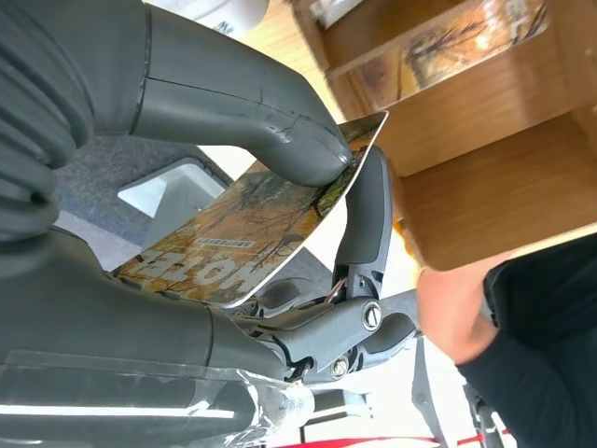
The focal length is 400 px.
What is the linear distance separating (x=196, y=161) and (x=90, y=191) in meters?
0.437

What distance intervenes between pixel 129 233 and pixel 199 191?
509mm

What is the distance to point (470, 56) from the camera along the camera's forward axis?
18.5 centimetres

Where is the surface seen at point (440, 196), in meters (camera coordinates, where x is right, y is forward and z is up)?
(0.077, 0.212, 0.015)

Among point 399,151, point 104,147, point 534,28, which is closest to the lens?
point 534,28

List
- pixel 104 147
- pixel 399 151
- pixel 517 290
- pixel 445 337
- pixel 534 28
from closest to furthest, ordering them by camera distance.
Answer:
pixel 534 28
pixel 399 151
pixel 445 337
pixel 517 290
pixel 104 147

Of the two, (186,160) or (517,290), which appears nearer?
(517,290)

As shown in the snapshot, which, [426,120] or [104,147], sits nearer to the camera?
[426,120]

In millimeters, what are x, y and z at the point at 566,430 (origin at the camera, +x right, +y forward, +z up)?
(404, 565, -312)

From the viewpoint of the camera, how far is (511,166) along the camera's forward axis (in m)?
0.200

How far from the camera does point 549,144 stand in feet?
0.637

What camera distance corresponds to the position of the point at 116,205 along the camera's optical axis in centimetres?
162.1

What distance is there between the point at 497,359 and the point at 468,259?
500 millimetres

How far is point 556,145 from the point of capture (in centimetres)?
19.3

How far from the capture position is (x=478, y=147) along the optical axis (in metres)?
0.213

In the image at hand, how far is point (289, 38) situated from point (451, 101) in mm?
103

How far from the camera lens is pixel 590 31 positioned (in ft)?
0.483

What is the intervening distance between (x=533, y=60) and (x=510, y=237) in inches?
3.38

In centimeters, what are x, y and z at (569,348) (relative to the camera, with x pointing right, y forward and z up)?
(43.1, 59.9, -19.8)

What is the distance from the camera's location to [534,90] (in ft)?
0.630

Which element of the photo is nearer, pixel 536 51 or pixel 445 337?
pixel 536 51

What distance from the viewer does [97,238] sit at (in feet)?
5.943

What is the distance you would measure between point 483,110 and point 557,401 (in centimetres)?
58.2
